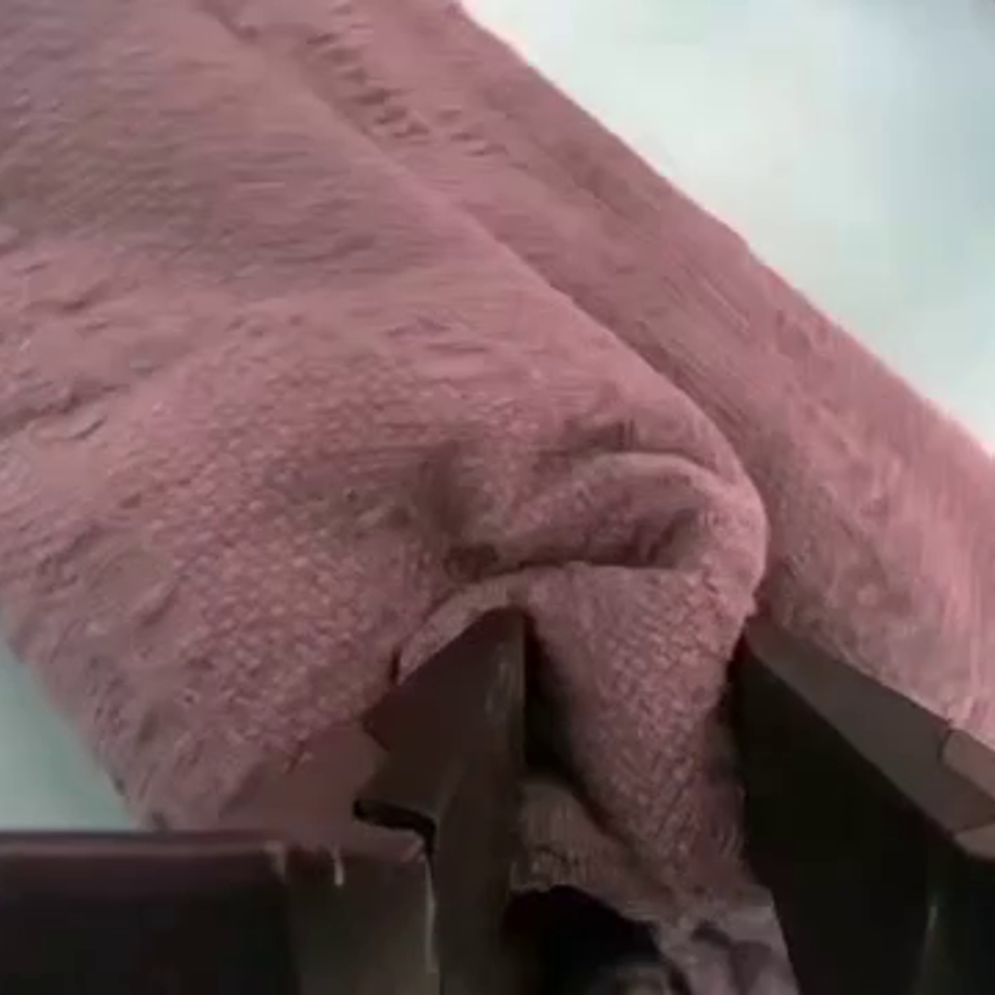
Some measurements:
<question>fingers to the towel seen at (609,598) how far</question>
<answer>about 1.3 centimeters</answer>
